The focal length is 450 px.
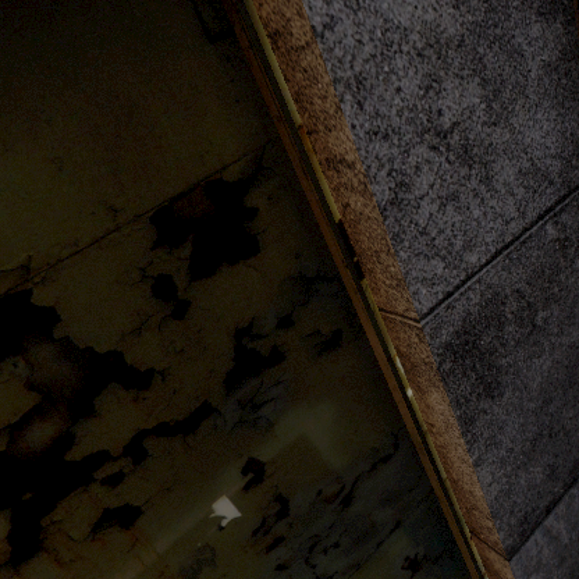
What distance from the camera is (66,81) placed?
101 centimetres

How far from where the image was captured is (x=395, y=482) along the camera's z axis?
6.07 feet

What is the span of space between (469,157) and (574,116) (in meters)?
0.55

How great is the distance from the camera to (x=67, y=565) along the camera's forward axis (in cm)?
122

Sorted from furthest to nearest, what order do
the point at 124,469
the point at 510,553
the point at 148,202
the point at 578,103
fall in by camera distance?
the point at 510,553
the point at 578,103
the point at 124,469
the point at 148,202

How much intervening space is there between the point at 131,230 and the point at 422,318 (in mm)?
916

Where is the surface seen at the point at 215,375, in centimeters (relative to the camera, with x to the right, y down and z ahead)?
(-23, 26, 135)

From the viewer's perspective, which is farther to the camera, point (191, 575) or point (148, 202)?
point (191, 575)

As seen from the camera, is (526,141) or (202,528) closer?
(202,528)

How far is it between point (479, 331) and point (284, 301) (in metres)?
0.71

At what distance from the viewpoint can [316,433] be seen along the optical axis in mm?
1589

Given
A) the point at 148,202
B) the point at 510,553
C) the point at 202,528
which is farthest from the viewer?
the point at 510,553

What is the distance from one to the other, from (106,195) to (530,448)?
1.90 m

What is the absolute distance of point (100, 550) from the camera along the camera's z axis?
1.26 metres

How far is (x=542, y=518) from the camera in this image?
2055mm

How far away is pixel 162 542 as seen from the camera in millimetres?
1358

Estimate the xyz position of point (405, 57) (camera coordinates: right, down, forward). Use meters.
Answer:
(0.31, -0.63, 1.22)

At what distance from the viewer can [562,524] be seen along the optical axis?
85.2 inches

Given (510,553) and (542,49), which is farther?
(510,553)

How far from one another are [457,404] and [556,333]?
1.90 feet

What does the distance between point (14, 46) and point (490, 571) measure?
2790mm

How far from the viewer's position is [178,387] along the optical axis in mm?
1294

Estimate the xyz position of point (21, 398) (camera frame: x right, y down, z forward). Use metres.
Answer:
(-0.67, 0.27, 1.09)
